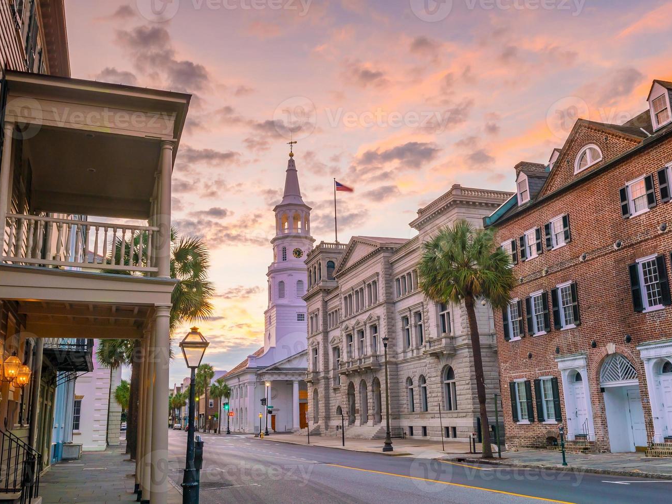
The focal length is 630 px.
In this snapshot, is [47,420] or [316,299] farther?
[316,299]

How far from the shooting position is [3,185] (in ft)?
36.4

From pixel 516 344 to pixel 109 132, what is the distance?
24.8 metres

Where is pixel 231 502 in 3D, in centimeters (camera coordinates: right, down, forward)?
(-254, 606, 1513)

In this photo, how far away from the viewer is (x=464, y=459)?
26.8 metres

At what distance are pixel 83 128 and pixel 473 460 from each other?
21.1 m

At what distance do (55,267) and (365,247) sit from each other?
42.5 meters

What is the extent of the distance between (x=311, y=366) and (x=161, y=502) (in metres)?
60.4

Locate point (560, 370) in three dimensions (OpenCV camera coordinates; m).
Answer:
(10.02, 5.29, 28.02)

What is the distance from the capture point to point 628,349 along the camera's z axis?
2432 cm

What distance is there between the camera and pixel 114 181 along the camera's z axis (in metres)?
14.9

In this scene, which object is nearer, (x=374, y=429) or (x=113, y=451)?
(x=113, y=451)

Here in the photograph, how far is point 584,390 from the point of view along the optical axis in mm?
26637

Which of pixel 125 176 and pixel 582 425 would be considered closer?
pixel 125 176

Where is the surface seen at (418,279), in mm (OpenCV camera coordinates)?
(6250, 2054, 47627)

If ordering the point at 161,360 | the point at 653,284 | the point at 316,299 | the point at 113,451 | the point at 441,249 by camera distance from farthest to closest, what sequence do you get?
the point at 316,299, the point at 113,451, the point at 441,249, the point at 653,284, the point at 161,360

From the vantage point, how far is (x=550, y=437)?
2871cm

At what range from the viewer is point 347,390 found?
195 ft

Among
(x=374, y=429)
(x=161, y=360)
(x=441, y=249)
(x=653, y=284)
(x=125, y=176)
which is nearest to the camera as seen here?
(x=161, y=360)

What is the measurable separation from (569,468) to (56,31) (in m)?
20.9

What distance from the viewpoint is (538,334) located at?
29.7m

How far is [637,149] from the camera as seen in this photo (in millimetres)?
24210

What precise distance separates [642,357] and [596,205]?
6.65 meters
